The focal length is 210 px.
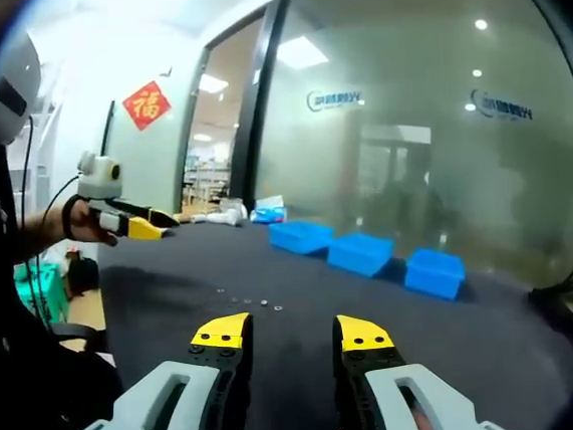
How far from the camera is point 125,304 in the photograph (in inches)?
7.51

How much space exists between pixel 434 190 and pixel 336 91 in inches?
20.24

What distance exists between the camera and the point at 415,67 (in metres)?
0.50

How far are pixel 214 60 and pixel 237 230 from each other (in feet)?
5.62

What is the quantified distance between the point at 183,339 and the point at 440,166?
27.83 inches

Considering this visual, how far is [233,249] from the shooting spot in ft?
1.58

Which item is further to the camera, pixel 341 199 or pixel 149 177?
pixel 149 177

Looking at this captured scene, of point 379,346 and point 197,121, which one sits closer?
point 379,346

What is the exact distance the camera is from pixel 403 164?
1.902 ft

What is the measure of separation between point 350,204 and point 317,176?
17.3 centimetres

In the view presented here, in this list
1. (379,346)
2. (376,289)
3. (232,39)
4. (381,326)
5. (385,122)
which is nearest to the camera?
(379,346)

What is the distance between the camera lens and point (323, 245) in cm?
56.8

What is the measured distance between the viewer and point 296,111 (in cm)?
84.8

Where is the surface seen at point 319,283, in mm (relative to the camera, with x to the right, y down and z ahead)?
(57, 118, 350)

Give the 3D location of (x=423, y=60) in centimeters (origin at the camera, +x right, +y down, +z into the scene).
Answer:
(47.0, -54.0, 47.5)

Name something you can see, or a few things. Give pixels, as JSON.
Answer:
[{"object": "dark table", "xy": [505, 341]}]

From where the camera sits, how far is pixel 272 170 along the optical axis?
3.129ft

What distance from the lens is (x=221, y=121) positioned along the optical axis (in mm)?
1357
